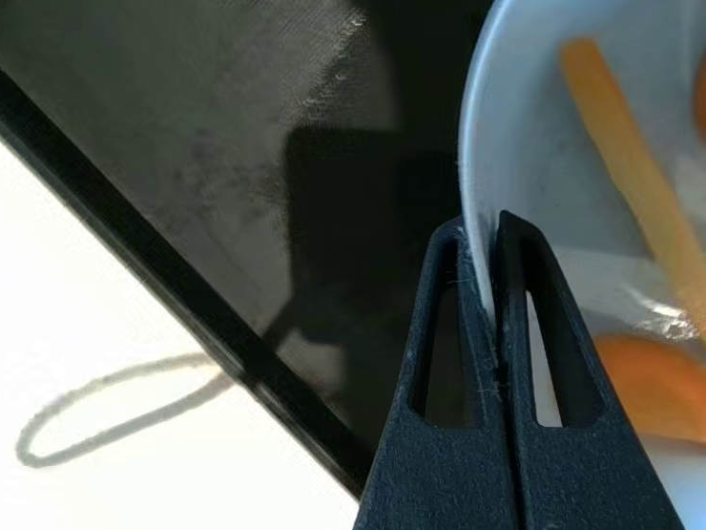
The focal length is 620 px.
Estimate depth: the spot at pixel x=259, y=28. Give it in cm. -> 14.4 cm
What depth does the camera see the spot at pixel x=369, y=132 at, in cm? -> 14.5 cm
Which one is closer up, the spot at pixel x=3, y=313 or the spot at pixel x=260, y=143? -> the spot at pixel x=260, y=143
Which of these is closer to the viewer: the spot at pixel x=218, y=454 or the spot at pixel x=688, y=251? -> the spot at pixel x=688, y=251
